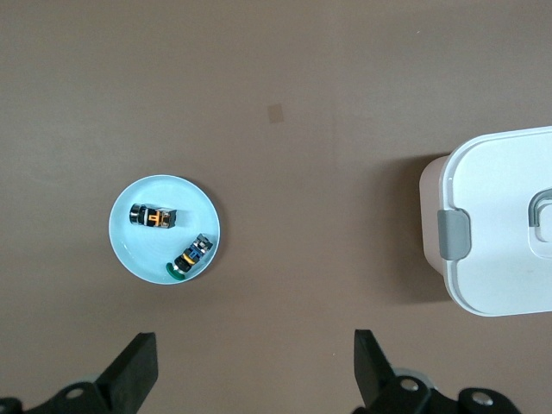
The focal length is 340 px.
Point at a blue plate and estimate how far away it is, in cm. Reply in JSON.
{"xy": [142, 247], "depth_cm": 57.5}
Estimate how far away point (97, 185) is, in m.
0.563
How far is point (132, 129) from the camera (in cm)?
55.2
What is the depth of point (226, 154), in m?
0.556
